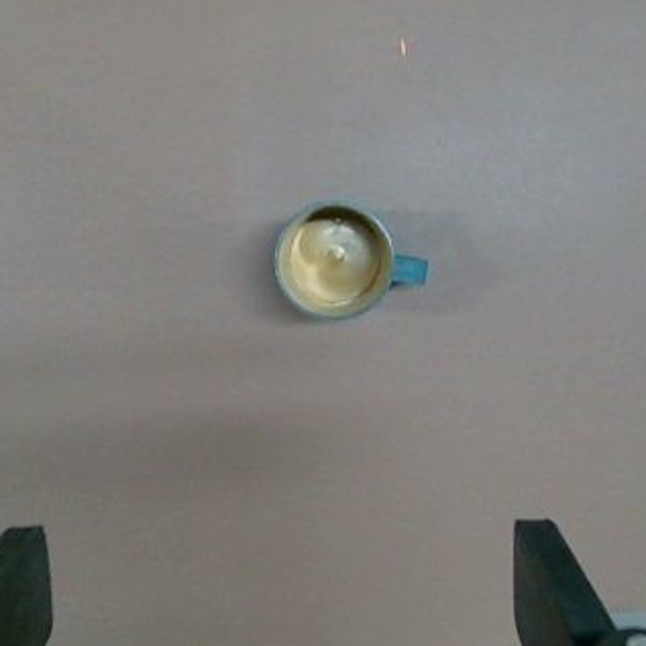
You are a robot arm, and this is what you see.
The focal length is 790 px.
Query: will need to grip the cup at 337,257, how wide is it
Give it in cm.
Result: about 9.1 centimetres
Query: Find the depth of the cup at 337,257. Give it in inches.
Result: about 24.6 inches
